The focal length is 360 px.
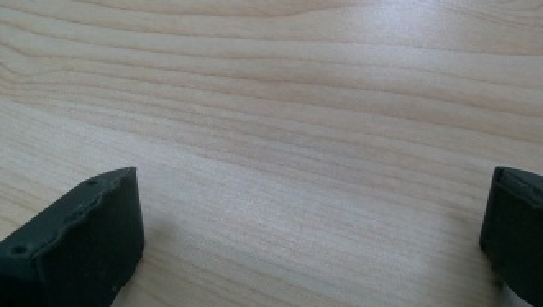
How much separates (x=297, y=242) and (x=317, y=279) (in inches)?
0.43

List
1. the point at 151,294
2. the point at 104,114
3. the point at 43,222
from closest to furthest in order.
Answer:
the point at 43,222 → the point at 151,294 → the point at 104,114

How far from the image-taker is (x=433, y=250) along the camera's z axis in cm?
9.4

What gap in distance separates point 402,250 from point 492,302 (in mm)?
25

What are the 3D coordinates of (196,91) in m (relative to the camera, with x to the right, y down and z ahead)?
(-0.025, -0.021, 0.121)

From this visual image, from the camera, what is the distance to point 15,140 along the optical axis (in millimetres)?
114

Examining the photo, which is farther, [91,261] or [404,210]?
[404,210]

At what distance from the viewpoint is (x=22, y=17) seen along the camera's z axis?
5.51 inches

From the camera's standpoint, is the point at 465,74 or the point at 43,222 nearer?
the point at 43,222

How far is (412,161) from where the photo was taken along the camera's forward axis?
0.350 feet

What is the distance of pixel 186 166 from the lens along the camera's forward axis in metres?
0.108

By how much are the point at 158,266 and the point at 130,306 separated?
0.011 metres

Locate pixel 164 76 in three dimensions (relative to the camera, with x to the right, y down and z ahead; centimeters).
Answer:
(-3.7, -2.7, 12.5)

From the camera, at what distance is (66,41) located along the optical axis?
13.3cm

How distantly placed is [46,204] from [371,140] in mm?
98

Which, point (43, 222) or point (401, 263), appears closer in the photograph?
point (43, 222)

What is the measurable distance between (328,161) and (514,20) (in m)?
0.095

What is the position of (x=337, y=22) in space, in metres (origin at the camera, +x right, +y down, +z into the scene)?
(0.025, -0.049, 0.134)

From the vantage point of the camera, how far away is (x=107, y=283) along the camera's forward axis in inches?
2.85

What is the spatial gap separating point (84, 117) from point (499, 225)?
0.399 ft

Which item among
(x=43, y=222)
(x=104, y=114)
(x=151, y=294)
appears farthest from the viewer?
(x=104, y=114)

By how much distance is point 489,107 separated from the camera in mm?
115

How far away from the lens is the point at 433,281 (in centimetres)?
9.1
